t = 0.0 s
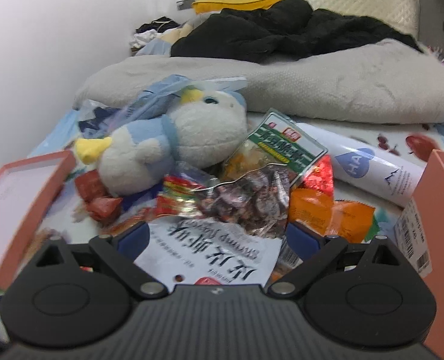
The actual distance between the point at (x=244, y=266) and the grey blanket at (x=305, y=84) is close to thirty-four centimetres.
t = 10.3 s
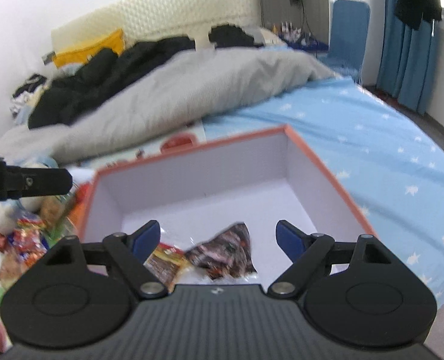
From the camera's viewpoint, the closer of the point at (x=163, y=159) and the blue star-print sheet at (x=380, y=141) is the point at (x=163, y=159).
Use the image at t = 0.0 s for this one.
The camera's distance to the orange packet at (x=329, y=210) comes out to twenty centimetres.
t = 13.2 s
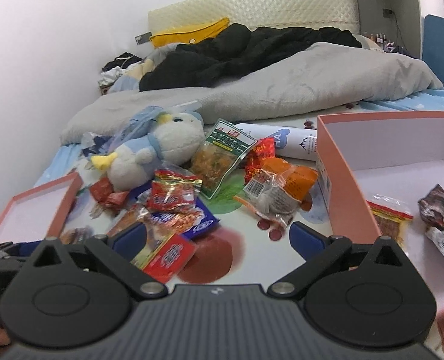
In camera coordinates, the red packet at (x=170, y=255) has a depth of twenty-nine centimetres.
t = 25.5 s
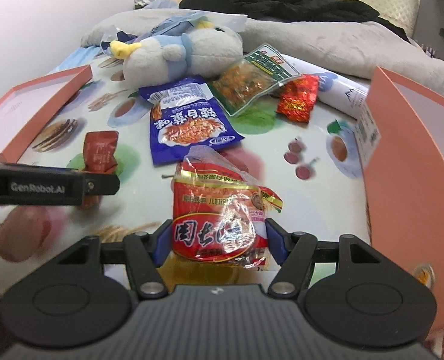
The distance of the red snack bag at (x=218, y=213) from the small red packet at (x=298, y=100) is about twenty-five centimetres.
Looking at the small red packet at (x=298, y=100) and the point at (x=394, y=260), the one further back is the small red packet at (x=298, y=100).
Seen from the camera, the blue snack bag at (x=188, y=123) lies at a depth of thirty centimetres.
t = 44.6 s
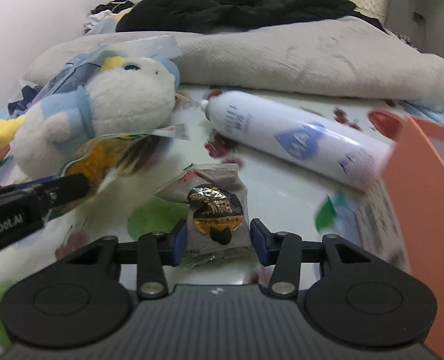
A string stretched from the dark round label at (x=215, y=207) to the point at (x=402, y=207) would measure thirteen centimetres.
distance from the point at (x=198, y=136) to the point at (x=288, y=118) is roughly twelve centimetres
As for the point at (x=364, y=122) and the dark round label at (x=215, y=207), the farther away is the point at (x=364, y=122).
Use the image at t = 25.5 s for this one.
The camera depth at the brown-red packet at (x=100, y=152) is twenty-one centimetres.
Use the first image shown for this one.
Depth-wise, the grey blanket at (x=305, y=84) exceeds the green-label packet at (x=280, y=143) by ten centimetres.
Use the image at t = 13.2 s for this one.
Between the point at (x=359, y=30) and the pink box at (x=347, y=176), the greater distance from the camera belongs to the point at (x=359, y=30).
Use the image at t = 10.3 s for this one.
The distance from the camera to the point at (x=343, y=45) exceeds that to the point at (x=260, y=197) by eighty-four centimetres.
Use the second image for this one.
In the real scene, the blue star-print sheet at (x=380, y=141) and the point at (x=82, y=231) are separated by sixty-five centimetres, point to point.
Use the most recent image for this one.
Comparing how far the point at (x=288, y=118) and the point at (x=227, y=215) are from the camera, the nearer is the point at (x=227, y=215).
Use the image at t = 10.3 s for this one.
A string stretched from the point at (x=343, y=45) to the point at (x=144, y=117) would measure one hundred fifty-five centimetres.
